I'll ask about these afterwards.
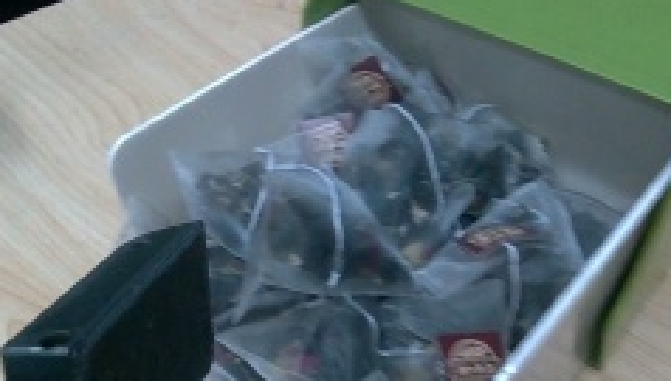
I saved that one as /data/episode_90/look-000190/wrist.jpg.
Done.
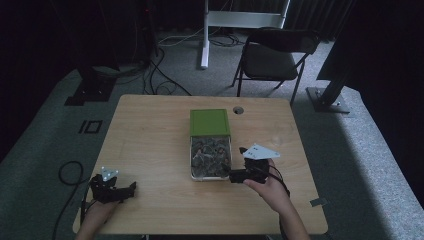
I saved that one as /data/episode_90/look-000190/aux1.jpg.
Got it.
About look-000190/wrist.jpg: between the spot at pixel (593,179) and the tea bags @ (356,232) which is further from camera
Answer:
The spot at pixel (593,179)
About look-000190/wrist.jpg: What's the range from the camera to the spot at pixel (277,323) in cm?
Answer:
17.2 cm
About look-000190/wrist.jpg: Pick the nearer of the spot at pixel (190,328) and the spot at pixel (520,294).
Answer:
The spot at pixel (190,328)
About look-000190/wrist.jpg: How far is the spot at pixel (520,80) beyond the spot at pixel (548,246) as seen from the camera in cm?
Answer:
6.0 cm
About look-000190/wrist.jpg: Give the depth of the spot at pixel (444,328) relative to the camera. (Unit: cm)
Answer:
16.0 cm
